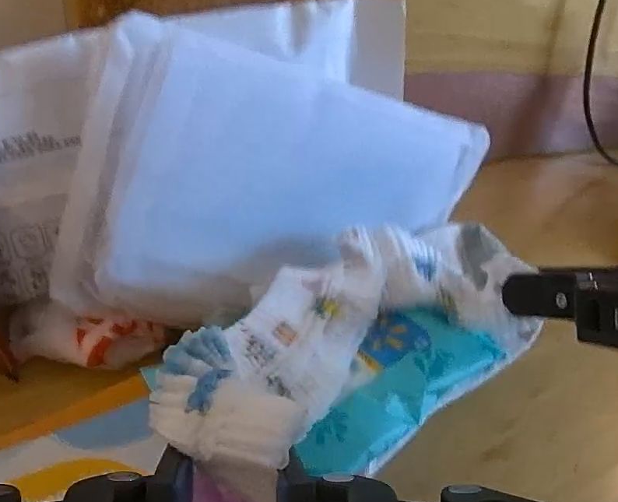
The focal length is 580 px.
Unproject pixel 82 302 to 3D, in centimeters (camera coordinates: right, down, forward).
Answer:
(-10.2, 2.2, 25.0)

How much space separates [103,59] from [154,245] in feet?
0.261

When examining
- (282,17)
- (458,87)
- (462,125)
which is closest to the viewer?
(282,17)

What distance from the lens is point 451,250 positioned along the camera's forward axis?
296 millimetres

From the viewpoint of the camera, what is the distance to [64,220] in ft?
0.772

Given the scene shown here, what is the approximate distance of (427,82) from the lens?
1.336 feet

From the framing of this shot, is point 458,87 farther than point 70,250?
Yes

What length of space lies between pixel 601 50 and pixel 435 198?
32.5cm

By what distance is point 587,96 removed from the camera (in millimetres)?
475

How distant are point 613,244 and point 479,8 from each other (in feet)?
0.700

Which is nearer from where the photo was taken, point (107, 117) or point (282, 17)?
point (107, 117)

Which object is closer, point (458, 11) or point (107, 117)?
point (107, 117)

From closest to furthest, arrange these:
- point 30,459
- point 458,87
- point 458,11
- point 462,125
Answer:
1. point 30,459
2. point 462,125
3. point 458,11
4. point 458,87

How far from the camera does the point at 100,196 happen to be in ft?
0.748

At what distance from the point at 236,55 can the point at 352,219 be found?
0.095m

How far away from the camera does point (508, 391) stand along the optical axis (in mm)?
304

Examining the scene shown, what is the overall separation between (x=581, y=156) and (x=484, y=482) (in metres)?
0.416

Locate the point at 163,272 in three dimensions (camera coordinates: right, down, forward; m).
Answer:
(-0.062, 0.009, 0.245)

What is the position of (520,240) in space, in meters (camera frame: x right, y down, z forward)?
(0.157, -0.011, 0.414)

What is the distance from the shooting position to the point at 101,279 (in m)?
0.240

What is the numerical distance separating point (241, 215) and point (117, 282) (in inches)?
2.39

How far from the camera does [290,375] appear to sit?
0.181 meters

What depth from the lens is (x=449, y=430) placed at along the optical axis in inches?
11.05
